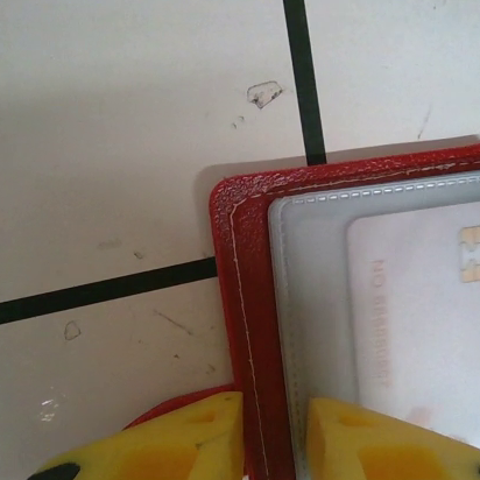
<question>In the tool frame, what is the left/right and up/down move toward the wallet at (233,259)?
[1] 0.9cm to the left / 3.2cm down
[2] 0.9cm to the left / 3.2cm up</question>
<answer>[2]</answer>
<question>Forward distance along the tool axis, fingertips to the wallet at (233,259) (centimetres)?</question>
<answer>0.7cm</answer>
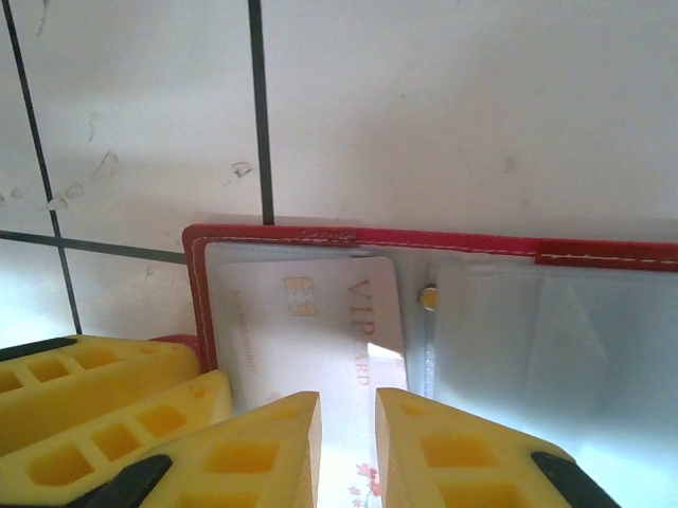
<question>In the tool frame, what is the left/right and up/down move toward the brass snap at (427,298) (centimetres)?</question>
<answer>1.9cm to the right / 1.8cm up</answer>
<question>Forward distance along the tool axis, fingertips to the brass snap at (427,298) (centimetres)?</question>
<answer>1.8cm</answer>
